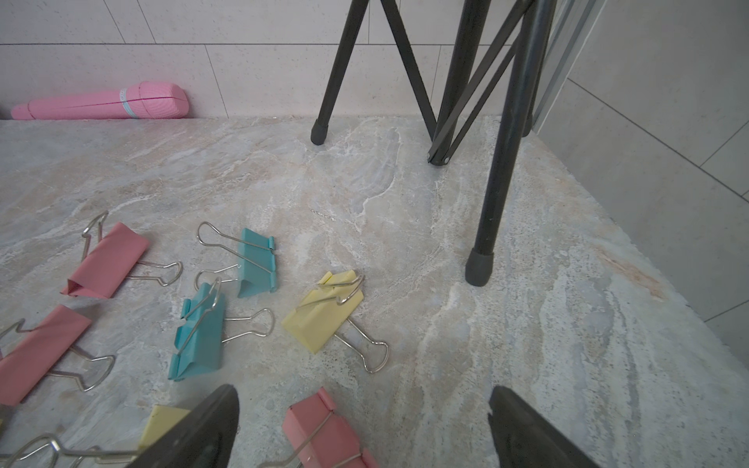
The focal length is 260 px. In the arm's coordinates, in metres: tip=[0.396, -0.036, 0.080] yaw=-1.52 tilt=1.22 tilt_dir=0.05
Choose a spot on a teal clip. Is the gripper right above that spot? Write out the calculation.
Teal clip: pixel (196, 358)
Spot straight below the gripper: (364, 438)
Offset right in the picture: about -0.096 m
Offset up in the picture: about 0.031 m
Picture right, in the arm's axes = (cos(yaw), sin(yaw)) = (cos(-1.52), sin(-1.52)) = (0.051, -0.999)
Picture up, in the arm's axes = (-sin(yaw), cos(yaw)) = (0.999, 0.051)
Move = offset right * picture right + offset up * picture up = -0.096 * (0.051, -0.999) + 0.031 * (0.999, 0.051) = (0.026, 0.097) m
Target = tip + move = (0.396, -0.036) + (0.026, 0.097) = (0.422, 0.061) m
Distance to move = sqrt(0.026^2 + 0.097^2) = 0.100 m
Lined up (within 0.02 m)? 0.100 >= 0.02, so no
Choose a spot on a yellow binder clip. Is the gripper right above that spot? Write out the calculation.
Yellow binder clip: pixel (326, 307)
Spot straight below the gripper: (364, 438)
Offset right in the picture: about -0.024 m
Offset up in the picture: about 0.059 m
Picture right, in the arm's axes = (cos(yaw), sin(yaw)) = (cos(-1.52), sin(-1.52)) = (0.051, -0.999)
Picture up, in the arm's axes = (-sin(yaw), cos(yaw)) = (0.999, 0.051)
Move = offset right * picture right + offset up * picture up = -0.024 * (0.051, -0.999) + 0.059 * (0.999, 0.051) = (0.058, 0.027) m
Target = tip + move = (0.396, -0.036) + (0.058, 0.027) = (0.454, -0.009) m
Distance to move = sqrt(0.058^2 + 0.027^2) = 0.064 m
Lined up (within 0.02 m)? 0.064 >= 0.02, so no
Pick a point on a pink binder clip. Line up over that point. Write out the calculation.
Pink binder clip: pixel (105, 267)
Spot straight below the gripper: (364, 438)
Offset right in the picture: about -0.188 m
Offset up in the picture: about 0.091 m
Picture right, in the arm's axes = (cos(yaw), sin(yaw)) = (cos(-1.52), sin(-1.52)) = (0.051, -0.999)
Picture up, in the arm's axes = (-sin(yaw), cos(yaw)) = (0.999, 0.051)
Move = offset right * picture right + offset up * picture up = -0.188 * (0.051, -0.999) + 0.091 * (0.999, 0.051) = (0.081, 0.192) m
Target = tip + move = (0.396, -0.036) + (0.081, 0.192) = (0.477, 0.156) m
Distance to move = sqrt(0.081^2 + 0.192^2) = 0.208 m
Already lined up (within 0.02 m)? 0.208 >= 0.02, so no
